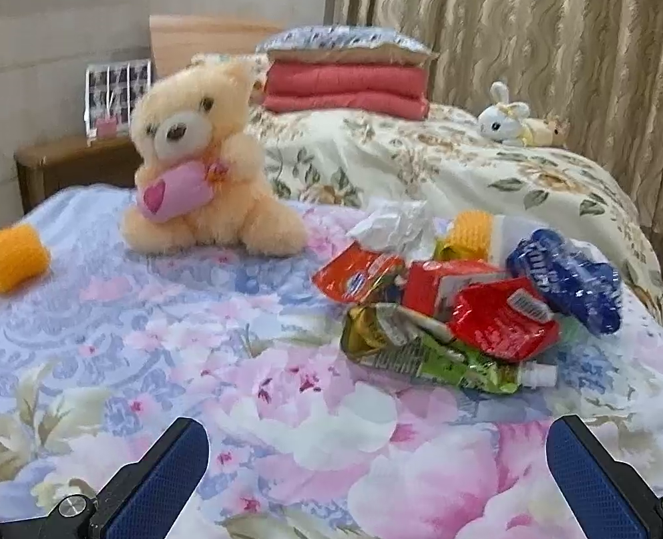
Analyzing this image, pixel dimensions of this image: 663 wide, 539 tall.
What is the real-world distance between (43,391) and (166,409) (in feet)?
0.321

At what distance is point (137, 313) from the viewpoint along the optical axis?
312mm

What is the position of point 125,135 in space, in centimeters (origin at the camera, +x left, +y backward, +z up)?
(66.9, -116.4, 43.5)

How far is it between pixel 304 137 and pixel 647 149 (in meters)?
1.492

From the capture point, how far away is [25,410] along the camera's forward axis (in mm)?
203

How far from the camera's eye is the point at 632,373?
0.265 meters

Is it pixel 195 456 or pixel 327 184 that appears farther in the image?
pixel 327 184

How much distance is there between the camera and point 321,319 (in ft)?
1.039

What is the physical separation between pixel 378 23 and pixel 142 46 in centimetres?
124.3

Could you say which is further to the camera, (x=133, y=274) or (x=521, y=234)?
(x=133, y=274)

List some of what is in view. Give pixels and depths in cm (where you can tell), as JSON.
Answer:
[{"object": "teddy bear", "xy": [201, 157], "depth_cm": 36.0}, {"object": "green pouch", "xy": [441, 361], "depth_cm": 25.2}, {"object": "orange cup", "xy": [14, 257]}, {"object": "floral bedspread", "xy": [328, 464], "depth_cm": 19.6}]

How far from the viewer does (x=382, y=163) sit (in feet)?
3.311

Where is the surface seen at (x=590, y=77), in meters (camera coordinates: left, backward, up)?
(-1.156, -1.478, 0.922)

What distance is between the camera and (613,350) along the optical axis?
293 mm

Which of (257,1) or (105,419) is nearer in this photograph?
(105,419)

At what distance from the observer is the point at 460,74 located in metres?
1.833

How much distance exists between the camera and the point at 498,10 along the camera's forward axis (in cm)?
160.4

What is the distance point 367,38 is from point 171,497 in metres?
1.426
